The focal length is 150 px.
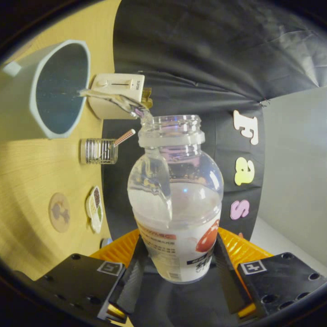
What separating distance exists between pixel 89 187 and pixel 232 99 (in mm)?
1207

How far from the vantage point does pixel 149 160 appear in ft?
0.29

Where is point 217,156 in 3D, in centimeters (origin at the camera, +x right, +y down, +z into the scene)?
(37.0, -6.2, 98.4)

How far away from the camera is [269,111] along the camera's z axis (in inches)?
49.32

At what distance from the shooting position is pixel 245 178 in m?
1.10

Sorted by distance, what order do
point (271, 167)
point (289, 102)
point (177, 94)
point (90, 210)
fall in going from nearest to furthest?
point (90, 210), point (177, 94), point (289, 102), point (271, 167)

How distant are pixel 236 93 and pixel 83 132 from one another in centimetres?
118.8

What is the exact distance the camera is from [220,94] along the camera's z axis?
3.233 ft

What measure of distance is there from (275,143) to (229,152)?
781mm

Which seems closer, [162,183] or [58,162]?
[162,183]

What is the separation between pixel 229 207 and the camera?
1.04 metres

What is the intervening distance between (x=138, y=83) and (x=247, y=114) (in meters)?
1.14

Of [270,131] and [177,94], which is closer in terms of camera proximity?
[177,94]

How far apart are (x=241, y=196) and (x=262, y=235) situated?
2.825 feet

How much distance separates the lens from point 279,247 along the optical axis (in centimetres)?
102.8

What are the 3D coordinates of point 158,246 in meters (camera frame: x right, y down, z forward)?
(-0.005, 0.065, 0.088)

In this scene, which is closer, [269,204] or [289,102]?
[289,102]

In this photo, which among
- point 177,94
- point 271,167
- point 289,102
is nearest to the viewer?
point 177,94

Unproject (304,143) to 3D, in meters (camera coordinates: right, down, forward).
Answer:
(1.361, -0.249, 0.948)

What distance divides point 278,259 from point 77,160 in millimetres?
398

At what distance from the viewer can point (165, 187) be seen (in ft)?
0.26

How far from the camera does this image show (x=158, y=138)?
0.270 feet

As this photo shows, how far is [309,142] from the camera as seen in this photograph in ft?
2.94
